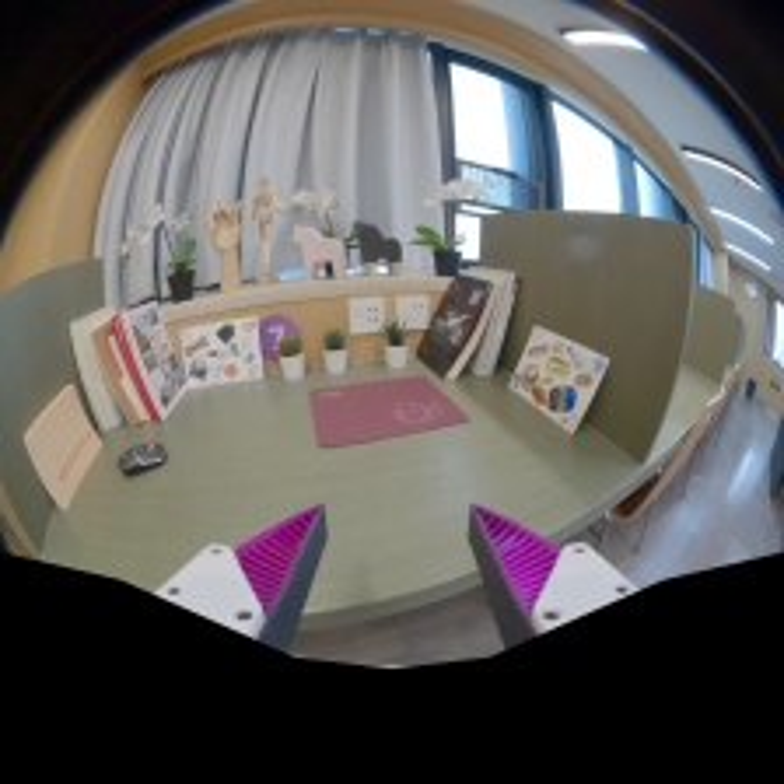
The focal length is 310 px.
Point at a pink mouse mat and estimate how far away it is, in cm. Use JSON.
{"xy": [386, 411], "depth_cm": 56.0}
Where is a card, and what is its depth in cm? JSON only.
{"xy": [561, 376], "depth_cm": 52.3}
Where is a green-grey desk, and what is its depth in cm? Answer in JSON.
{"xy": [351, 491], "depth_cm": 37.8}
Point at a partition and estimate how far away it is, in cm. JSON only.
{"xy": [579, 281], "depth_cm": 46.5}
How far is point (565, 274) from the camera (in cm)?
49.5
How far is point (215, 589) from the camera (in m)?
0.07
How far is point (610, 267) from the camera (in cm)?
38.8
